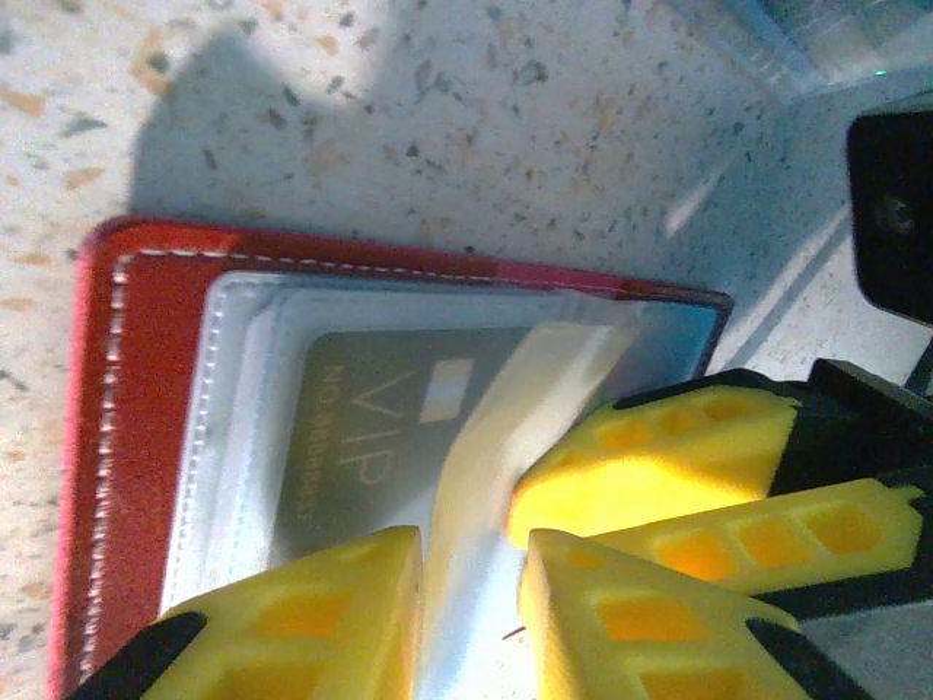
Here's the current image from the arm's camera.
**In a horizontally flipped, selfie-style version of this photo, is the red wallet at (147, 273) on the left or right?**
Right.

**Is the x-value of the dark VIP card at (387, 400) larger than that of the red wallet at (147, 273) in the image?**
Yes.

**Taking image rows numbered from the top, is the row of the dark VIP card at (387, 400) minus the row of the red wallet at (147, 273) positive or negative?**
Positive.

